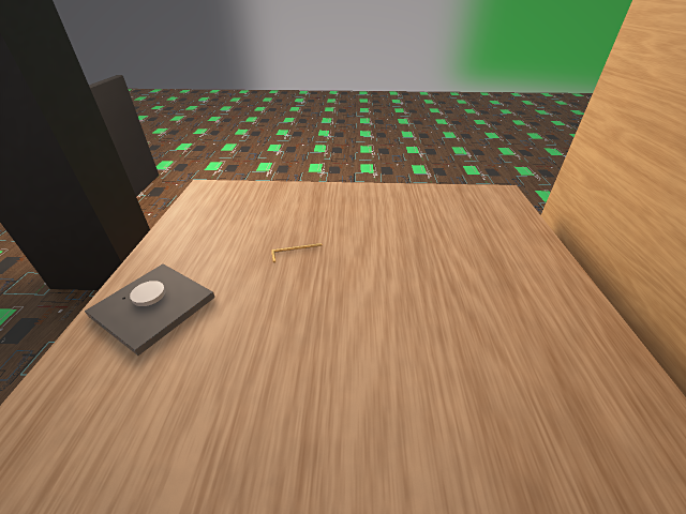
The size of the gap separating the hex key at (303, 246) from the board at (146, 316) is 97 millimetres.
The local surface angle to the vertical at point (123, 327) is 90°.
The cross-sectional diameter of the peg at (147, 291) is 40 millimetres.
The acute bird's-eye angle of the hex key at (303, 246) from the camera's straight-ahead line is 77°.
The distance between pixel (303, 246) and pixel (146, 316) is 234 millimetres.
